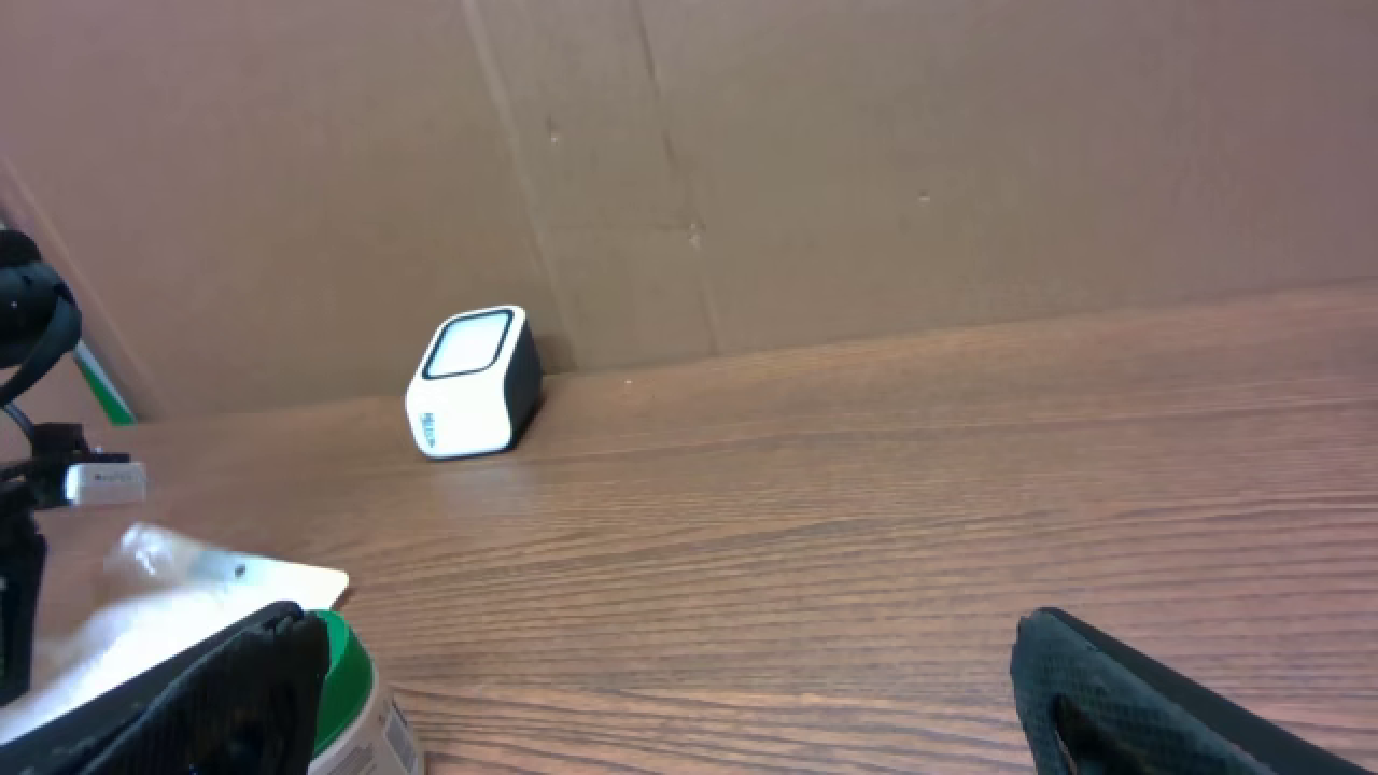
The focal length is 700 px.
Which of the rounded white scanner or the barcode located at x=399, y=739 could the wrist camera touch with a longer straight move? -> The rounded white scanner.
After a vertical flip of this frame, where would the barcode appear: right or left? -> Left.
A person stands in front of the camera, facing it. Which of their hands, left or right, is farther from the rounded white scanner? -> Left.
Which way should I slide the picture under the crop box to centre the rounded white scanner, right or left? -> Right.
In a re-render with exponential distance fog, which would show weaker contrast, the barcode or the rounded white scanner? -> The rounded white scanner.
